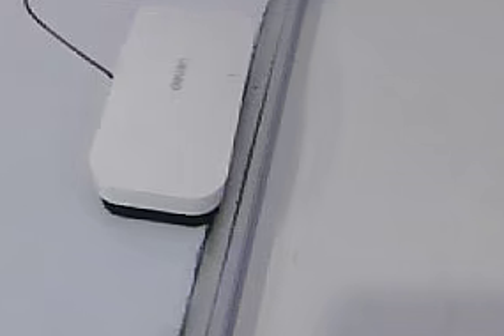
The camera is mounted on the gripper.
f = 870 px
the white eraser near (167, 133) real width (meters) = 0.061
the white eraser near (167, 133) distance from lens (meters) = 0.389
